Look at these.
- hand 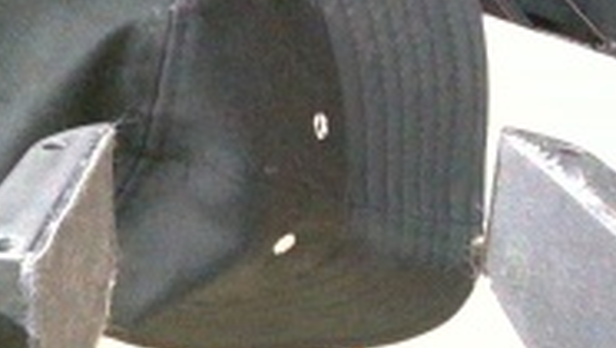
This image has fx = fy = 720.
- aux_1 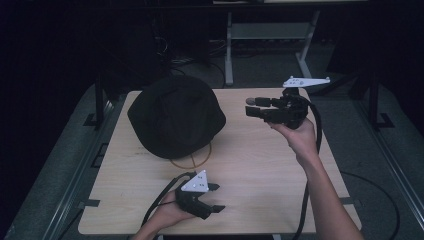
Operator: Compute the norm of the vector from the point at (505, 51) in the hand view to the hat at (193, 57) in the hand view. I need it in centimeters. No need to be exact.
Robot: 37 centimeters
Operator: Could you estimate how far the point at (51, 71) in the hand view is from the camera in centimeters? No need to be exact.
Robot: 22 centimeters
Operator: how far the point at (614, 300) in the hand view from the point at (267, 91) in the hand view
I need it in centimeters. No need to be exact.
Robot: 16 centimeters
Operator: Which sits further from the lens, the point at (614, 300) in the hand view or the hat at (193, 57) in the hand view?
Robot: The hat at (193, 57) in the hand view
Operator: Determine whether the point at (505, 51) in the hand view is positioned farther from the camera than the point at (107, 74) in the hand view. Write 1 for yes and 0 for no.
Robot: 1
